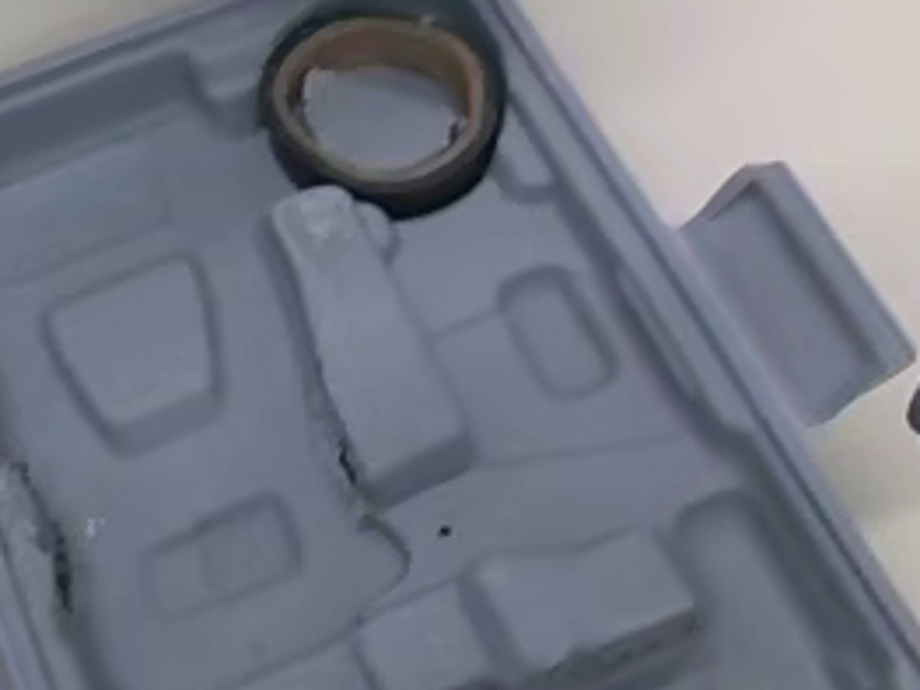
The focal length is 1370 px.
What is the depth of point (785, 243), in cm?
21.0
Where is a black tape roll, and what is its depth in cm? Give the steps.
Pixel: (453, 50)
Endpoints: (260, 113), (501, 113)
Size in the image = 501 - 260 = 241 px
Real size: about 4.3 cm
Distance from the camera = focal length * real size / size in the image = 1370 * 4.3 / 241 = 24.4 cm
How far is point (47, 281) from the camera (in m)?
0.244
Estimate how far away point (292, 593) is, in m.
0.215
